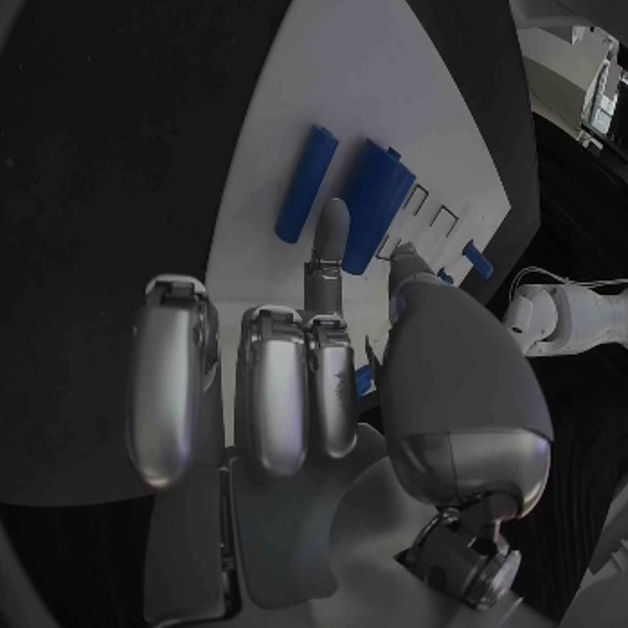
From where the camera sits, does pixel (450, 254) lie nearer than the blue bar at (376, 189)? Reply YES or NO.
NO
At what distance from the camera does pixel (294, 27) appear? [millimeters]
approximately 72 millimeters
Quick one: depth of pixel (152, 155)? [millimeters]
approximately 83 millimeters
